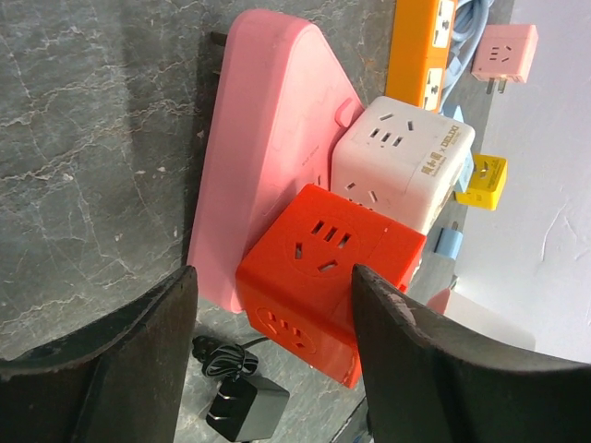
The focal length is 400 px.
Comparing how far the spot at (189,286) and the spot at (438,227) are from the camera, the farther is the spot at (438,227).
The Euclidean distance from the spot at (250,400) to the spot at (401,276) measures 139 millimeters.
As far as I can tell, the spot at (250,400) is 240 millimeters from the camera.
